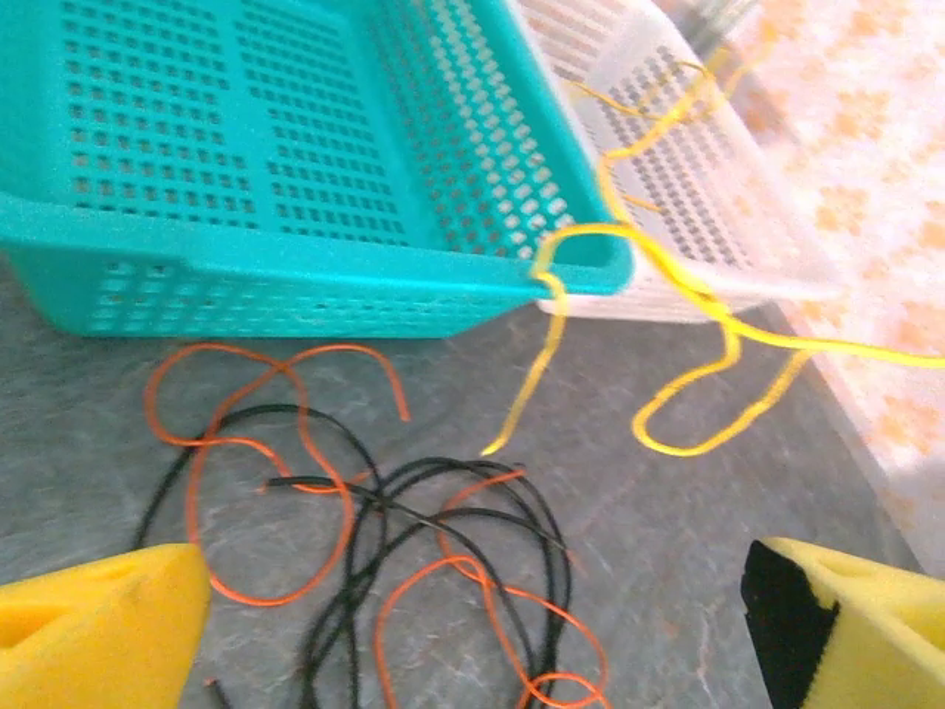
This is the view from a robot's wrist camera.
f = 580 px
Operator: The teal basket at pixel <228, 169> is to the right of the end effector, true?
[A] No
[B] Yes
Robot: A
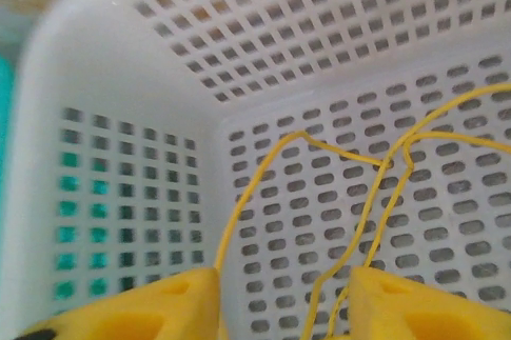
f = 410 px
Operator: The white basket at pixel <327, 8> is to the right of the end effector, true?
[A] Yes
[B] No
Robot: A
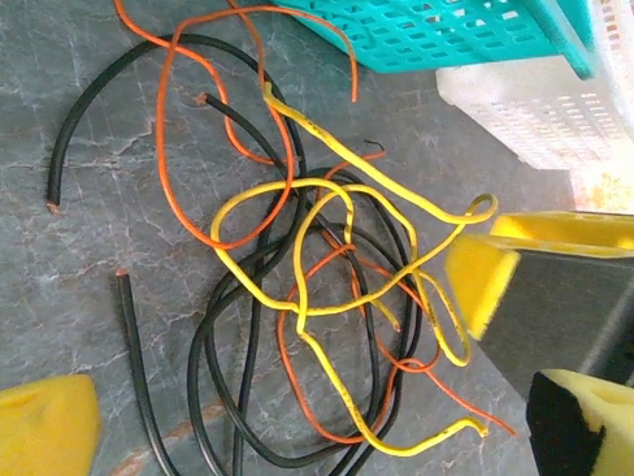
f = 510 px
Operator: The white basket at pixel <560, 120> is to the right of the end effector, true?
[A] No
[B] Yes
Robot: B
